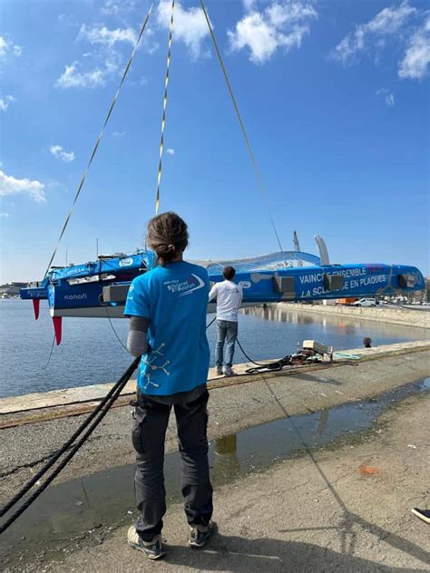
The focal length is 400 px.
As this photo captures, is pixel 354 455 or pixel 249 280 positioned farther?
pixel 249 280

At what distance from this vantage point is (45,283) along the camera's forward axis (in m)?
7.53

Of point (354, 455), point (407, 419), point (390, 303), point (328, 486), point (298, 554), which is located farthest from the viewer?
point (390, 303)

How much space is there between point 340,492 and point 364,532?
1.88 ft

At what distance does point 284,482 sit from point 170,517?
3.38 feet

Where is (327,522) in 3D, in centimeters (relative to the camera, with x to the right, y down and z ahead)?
(76, 160, 275)

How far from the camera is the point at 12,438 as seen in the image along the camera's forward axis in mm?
4098

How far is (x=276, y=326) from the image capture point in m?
42.6

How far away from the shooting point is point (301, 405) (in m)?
5.69

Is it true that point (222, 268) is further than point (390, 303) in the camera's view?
No

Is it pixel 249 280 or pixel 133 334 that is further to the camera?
pixel 249 280

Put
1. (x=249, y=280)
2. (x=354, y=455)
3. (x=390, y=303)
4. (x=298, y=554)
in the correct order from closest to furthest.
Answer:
(x=298, y=554), (x=354, y=455), (x=249, y=280), (x=390, y=303)

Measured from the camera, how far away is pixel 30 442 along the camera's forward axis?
13.3 ft

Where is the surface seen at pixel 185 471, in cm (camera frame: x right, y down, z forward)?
(-19, 121, 266)

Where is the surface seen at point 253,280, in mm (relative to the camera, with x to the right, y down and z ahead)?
(702, -107, 7363)

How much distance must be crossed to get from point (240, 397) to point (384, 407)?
6.74 feet

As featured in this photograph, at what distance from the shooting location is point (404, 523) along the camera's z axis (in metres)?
2.73

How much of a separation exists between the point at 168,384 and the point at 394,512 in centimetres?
189

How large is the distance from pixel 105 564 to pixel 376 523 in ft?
5.83

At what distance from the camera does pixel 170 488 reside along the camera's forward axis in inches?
132

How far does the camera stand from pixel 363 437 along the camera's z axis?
14.9ft

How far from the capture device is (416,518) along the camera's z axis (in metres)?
2.79

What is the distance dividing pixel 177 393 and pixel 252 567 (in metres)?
1.06
